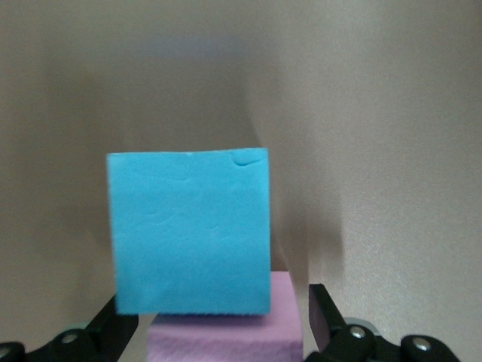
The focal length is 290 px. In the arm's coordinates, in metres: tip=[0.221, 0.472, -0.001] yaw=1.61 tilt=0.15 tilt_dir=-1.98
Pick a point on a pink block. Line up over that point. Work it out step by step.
Pink block: at (222, 332)
Spot straight below the gripper: (223, 288)
Offset right in the picture ≈ 0.010 m
Offset up in the picture ≈ 0.005 m (as if seen from straight overhead; perspective puts the point's pixel below the landing spot)
Picture right, in the arm's axes = (cos(yaw), sin(yaw)) = (cos(1.61), sin(1.61)) = (-0.039, 0.999)
Picture up, in the arm's axes = (-sin(yaw), cos(yaw)) = (-0.999, -0.039)
Move = offset right · picture right + offset up · picture up = 0.010 · (-0.039, 0.999) + 0.005 · (-0.999, -0.039) = (-0.005, 0.010) m
Goal = tip + move = (0.221, 0.472) + (-0.005, 0.010) = (0.216, 0.482) m
Length of the move = √((-0.005)² + 0.010²) = 0.011 m
Lined up before moving (within 0.02 m)? 0.011 < 0.02, so yes
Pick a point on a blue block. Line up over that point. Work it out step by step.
Blue block: at (188, 231)
Spot straight below the gripper: (223, 288)
Offset right in the picture ≈ -0.001 m
Offset up in the picture ≈ 0.045 m
Picture right, in the arm's axes = (cos(yaw), sin(yaw)) = (cos(1.61), sin(1.61)) = (-0.039, 0.999)
Picture up, in the arm's axes = (-sin(yaw), cos(yaw)) = (-0.999, -0.039)
Move = offset right · picture right + offset up · picture up = -0.001 · (-0.039, 0.999) + 0.045 · (-0.999, -0.039) = (-0.045, -0.003) m
Goal = tip + move = (0.221, 0.472) + (-0.045, -0.003) = (0.176, 0.469) m
Length of the move = √((-0.045)² + (-0.003)²) = 0.045 m
Lined up before moving (within 0.02 m)? 0.045 ≥ 0.02, so no
